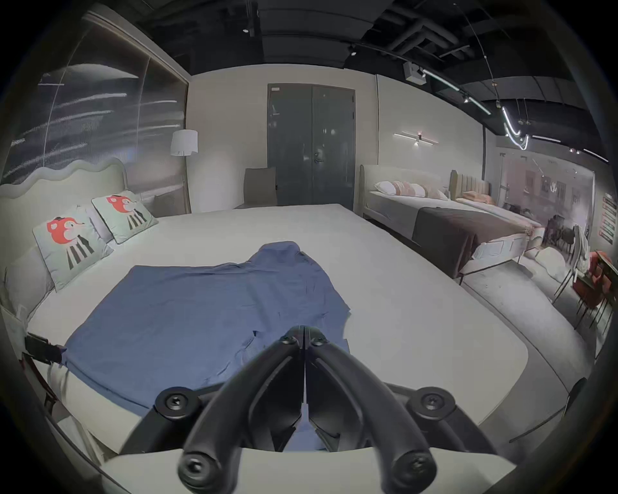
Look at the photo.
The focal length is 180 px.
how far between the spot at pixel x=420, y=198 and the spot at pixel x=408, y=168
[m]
0.99 m
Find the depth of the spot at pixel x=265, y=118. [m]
2.36 m
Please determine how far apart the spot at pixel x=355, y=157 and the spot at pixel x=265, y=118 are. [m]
1.63 m
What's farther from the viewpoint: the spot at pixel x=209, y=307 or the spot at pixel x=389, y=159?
the spot at pixel x=389, y=159
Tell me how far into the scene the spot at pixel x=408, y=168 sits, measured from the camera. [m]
2.97 m
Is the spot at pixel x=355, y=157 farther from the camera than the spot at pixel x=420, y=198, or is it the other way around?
the spot at pixel x=355, y=157
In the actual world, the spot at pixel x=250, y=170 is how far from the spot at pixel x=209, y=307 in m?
1.97 m
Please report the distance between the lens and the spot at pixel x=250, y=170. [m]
1.95 m
